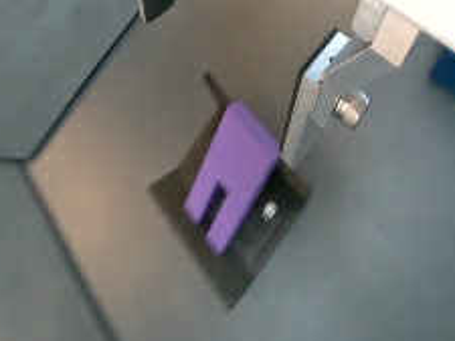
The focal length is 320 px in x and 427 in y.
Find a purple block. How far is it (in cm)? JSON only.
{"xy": [241, 156], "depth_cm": 26.8}
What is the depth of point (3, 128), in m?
0.391
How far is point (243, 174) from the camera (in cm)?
26.9
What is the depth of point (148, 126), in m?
0.377
